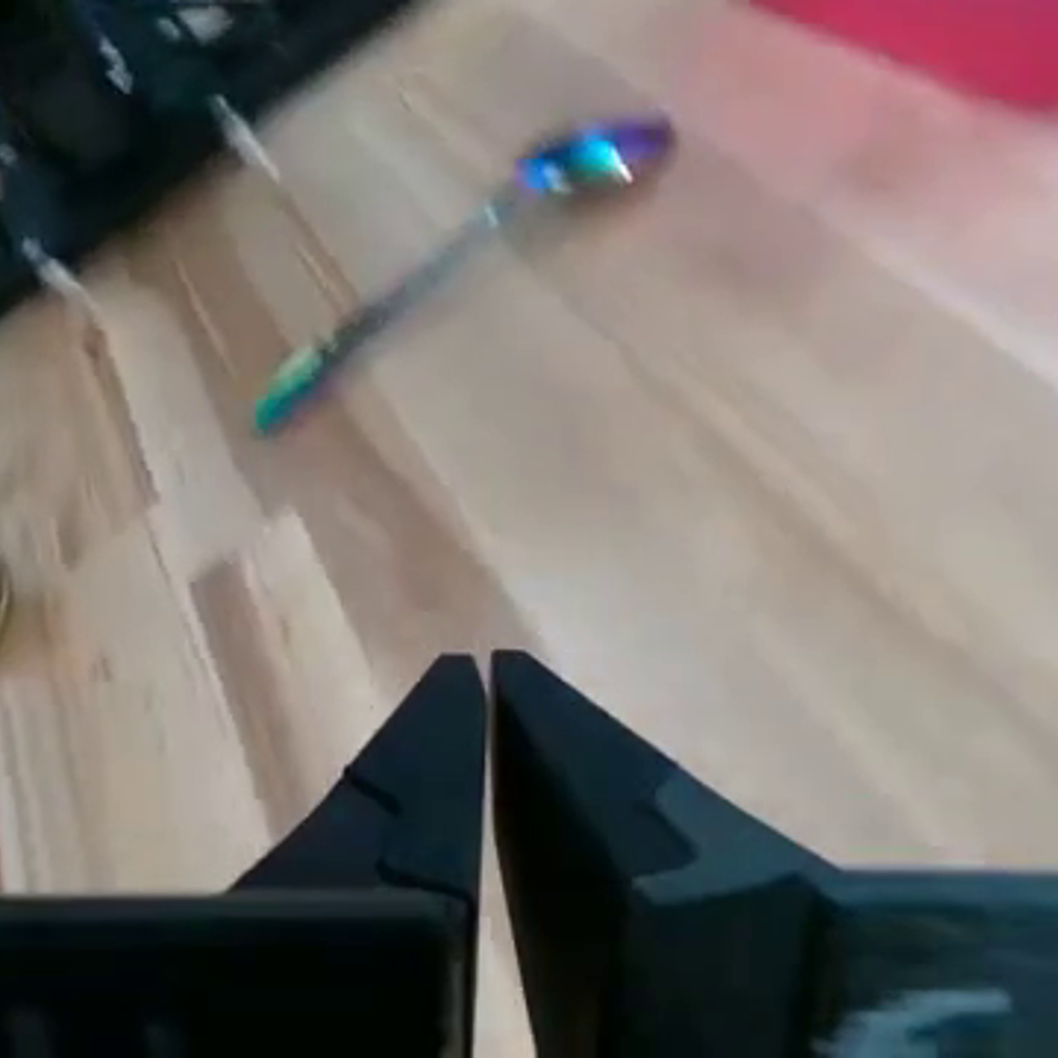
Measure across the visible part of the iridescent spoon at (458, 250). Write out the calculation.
Real span ≈ 15.9 cm
Edges: (275, 375), (657, 117)
Span in the image = sqrt((657 - 275)^2 + (375 - 117)^2) = 461 px
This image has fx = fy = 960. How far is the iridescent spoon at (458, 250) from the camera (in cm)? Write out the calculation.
Distance = focal length * real span / span in the image = 960 * 15.9 / 461 = 33.1 cm
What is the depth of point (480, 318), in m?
0.317
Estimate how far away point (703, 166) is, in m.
0.306
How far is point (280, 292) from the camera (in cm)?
37.4
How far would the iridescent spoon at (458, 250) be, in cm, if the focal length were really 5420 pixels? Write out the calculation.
Distance = focal length * real span / span in the image = 5420 * 15.9 / 461 = 186.9 cm
